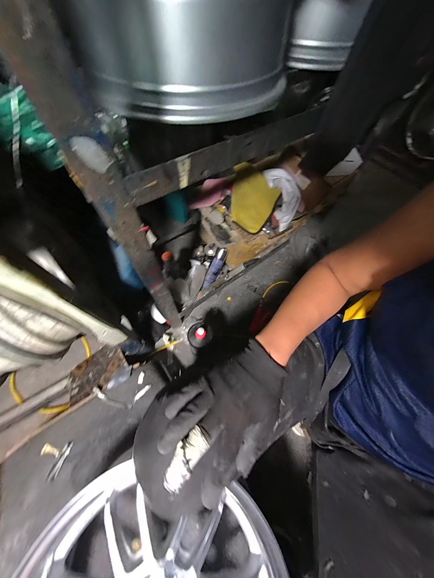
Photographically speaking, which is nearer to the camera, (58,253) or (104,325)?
(104,325)

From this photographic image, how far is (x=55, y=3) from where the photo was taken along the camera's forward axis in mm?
258

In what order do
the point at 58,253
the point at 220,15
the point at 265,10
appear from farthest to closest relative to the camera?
the point at 58,253 > the point at 265,10 > the point at 220,15

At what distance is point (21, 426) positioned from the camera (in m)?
0.671

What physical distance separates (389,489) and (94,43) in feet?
2.710

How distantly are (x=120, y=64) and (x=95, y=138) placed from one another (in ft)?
0.797

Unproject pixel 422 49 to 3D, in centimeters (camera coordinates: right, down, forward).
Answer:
(79.7, -92.7, 71.6)

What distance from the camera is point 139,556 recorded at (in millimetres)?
284

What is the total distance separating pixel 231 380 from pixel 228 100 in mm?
463

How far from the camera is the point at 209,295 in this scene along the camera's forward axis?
771 mm

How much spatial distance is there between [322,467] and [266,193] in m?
0.706

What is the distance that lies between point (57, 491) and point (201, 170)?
2.508ft

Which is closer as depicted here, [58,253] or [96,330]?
[96,330]

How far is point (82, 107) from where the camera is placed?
17.1cm

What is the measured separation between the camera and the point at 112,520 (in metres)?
0.301

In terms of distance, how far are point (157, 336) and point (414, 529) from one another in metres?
0.728

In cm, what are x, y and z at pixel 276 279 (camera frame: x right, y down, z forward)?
(31.0, -4.9, 96.8)

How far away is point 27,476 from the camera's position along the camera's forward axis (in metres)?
0.468

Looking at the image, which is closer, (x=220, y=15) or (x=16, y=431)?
(x=220, y=15)

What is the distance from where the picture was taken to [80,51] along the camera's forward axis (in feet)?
0.968

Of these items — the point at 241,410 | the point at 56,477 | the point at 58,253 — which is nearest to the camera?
the point at 241,410

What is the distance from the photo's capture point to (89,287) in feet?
2.194

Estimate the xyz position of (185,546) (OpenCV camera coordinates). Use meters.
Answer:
(-0.054, 0.437, 0.313)
